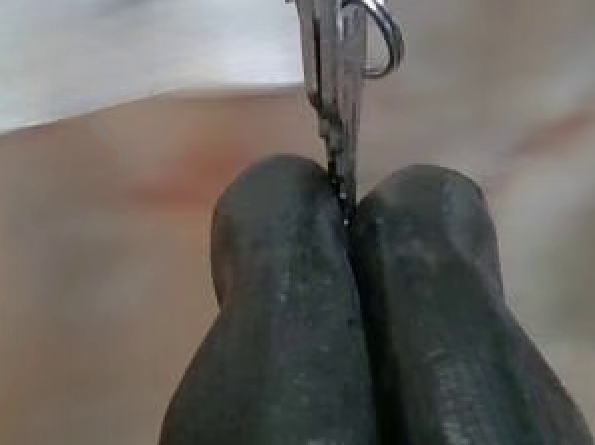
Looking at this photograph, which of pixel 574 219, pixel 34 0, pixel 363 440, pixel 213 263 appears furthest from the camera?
pixel 574 219

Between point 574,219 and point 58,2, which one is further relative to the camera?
point 574,219

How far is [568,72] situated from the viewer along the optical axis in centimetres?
30.7

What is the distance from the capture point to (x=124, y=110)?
0.584 ft

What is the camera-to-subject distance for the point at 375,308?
0.235ft

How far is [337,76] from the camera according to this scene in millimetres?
93

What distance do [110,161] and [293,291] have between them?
12.3 cm

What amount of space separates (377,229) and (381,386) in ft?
0.07

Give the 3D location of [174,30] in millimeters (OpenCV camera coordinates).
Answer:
(-28, -44, 180)

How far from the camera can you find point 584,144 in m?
0.34

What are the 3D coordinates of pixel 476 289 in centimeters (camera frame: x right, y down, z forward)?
(1.6, 0.6, 7.1)

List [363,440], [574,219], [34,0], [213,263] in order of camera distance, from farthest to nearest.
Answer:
[574,219]
[34,0]
[213,263]
[363,440]

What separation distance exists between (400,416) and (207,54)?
0.14 m

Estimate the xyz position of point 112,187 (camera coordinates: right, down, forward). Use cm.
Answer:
(-4.3, -0.8, 18.5)

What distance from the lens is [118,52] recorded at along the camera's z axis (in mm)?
173

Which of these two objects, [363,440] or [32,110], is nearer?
[363,440]

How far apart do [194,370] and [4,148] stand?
0.376 ft

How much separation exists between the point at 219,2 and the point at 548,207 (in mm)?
195

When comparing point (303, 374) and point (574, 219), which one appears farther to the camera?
point (574, 219)

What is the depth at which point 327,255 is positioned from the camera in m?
0.07

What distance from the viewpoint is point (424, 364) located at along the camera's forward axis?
0.06m

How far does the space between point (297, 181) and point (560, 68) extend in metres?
0.24

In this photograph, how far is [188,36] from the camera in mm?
183
